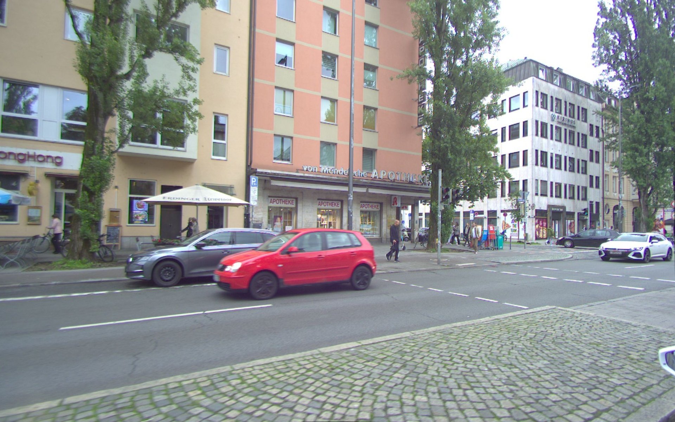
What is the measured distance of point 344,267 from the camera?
8.13 meters

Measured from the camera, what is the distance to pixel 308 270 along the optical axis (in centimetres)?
768

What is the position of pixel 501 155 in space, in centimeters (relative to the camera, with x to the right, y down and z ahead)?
(2034, -700, 4372)

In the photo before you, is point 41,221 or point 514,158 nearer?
point 41,221

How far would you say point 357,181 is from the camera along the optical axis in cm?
2223

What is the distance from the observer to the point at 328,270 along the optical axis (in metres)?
7.96

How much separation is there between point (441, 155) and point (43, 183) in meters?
19.7

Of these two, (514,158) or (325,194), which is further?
(514,158)

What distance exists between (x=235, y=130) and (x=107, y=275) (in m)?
12.2

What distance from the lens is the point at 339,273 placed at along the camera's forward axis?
8.08 metres

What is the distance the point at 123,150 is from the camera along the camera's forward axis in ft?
56.0

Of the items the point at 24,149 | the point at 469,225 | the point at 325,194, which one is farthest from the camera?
the point at 325,194

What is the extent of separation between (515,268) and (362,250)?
24.6 ft

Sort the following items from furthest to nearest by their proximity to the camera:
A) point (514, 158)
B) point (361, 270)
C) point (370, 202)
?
point (514, 158) > point (370, 202) > point (361, 270)

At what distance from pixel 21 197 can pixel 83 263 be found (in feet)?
12.5

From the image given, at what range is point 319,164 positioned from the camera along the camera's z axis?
74.4ft

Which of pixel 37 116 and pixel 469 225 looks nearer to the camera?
pixel 37 116

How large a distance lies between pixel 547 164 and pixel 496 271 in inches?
1434

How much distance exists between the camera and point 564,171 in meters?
43.4

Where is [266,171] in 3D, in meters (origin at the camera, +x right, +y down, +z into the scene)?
(-4.11, -2.28, 19.26)

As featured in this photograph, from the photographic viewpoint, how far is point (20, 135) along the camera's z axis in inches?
608

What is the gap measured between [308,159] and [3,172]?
14.7 metres

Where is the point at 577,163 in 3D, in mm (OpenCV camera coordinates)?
(30703, -6211, 44868)
